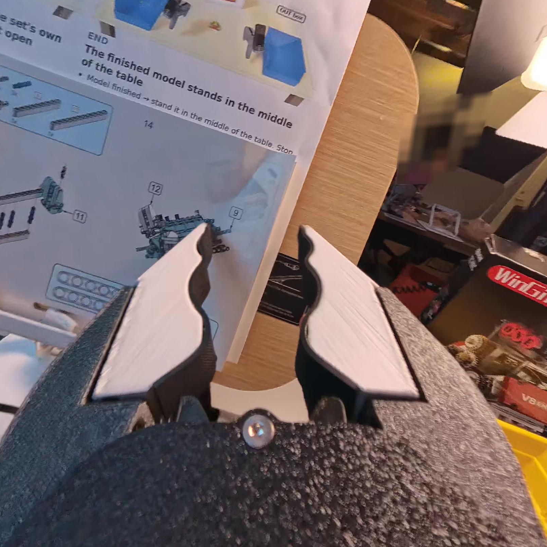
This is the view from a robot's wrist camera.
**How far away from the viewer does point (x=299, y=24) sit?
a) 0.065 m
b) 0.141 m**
b

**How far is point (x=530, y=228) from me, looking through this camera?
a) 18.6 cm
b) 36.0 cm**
b

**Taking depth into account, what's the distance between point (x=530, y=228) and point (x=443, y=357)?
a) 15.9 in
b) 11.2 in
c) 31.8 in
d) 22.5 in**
a

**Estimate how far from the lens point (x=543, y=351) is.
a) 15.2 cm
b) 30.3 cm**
b

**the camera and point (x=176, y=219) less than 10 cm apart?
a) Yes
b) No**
b

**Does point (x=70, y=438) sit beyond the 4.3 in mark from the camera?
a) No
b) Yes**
a

